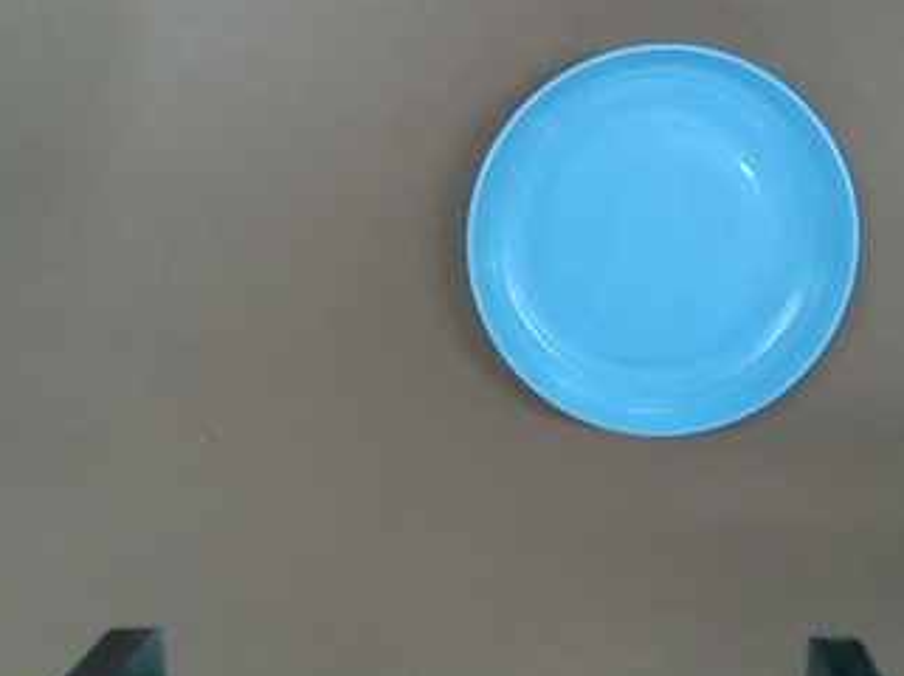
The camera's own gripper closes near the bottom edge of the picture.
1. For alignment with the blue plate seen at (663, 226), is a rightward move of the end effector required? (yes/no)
Yes
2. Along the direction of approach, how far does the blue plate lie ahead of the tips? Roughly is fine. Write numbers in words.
Forty-one centimetres
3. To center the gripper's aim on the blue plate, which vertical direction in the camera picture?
Up
